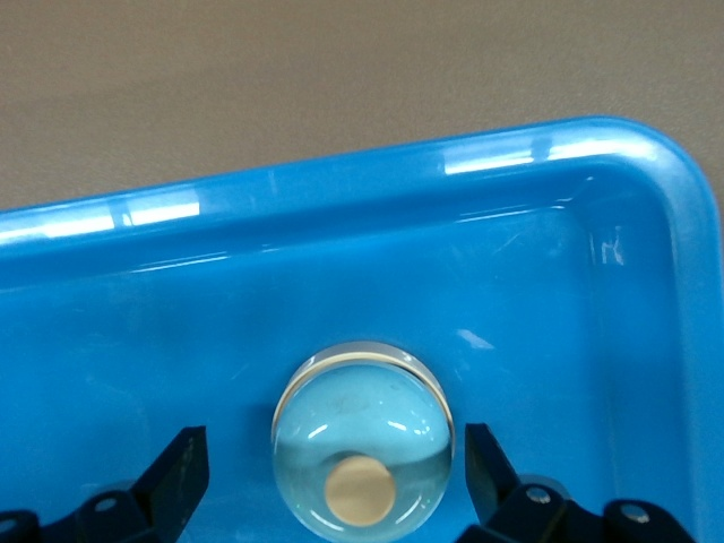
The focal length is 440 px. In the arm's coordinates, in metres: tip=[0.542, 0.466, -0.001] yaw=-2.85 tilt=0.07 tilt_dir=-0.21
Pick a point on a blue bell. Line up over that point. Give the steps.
Blue bell: pixel (364, 434)
Going straight down, the gripper lands at: (335, 432)
Offset right in the picture ≈ 0.013 m
Offset up in the picture ≈ 0.014 m
Picture right, in the arm's axes = (cos(yaw), sin(yaw)) = (cos(-2.85), sin(-2.85)) = (-0.958, -0.287)
Picture up, in the arm's axes = (-sin(yaw), cos(yaw)) = (0.287, -0.958)
Move = offset right × picture right + offset up × picture up = 0.013 × (-0.958, -0.287) + 0.014 × (0.287, -0.958) = (-0.008, -0.017) m
Target = tip + move = (0.542, 0.466) + (-0.008, -0.017) = (0.534, 0.449) m
Length of the move = √((-0.008)² + (-0.017)²) = 0.019 m
Lined up already (within 0.02 m)? 0.019 < 0.02, so yes
